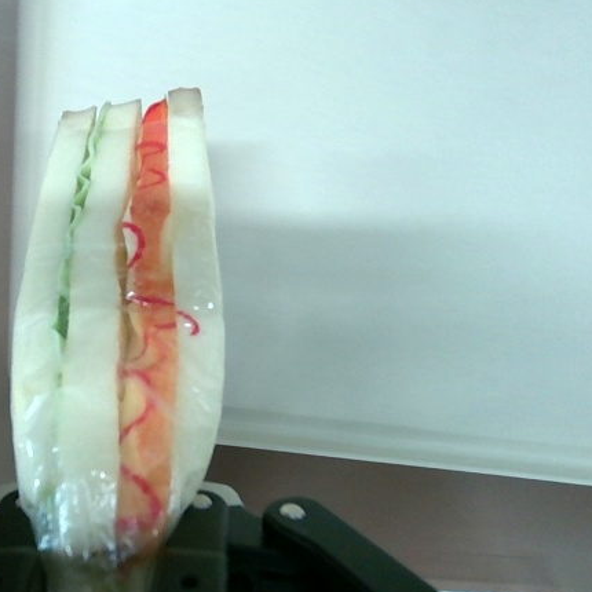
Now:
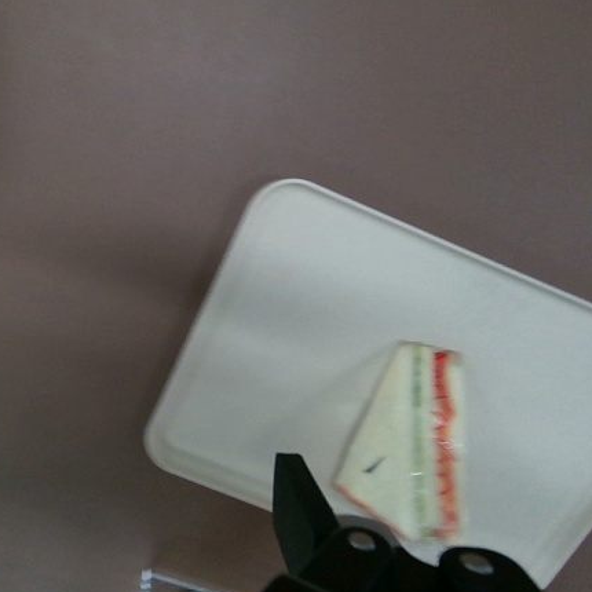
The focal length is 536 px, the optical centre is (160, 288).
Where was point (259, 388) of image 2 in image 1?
hidden
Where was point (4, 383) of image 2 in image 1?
out of view
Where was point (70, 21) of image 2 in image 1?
out of view
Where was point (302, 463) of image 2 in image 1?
on the gripper
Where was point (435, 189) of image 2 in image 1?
out of view
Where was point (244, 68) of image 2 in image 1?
out of view
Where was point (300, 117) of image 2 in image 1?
out of view
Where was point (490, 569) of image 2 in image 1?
on the gripper
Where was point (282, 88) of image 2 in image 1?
out of view
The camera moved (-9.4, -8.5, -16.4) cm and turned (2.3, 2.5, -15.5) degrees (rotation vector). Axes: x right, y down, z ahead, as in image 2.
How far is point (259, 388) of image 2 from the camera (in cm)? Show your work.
Same point in image 1: hidden, so can't triangulate
Depth ≈ 44.2 cm
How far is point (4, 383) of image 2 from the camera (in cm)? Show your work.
Same point in image 1: out of view, so can't triangulate
Depth ≈ 45.8 cm
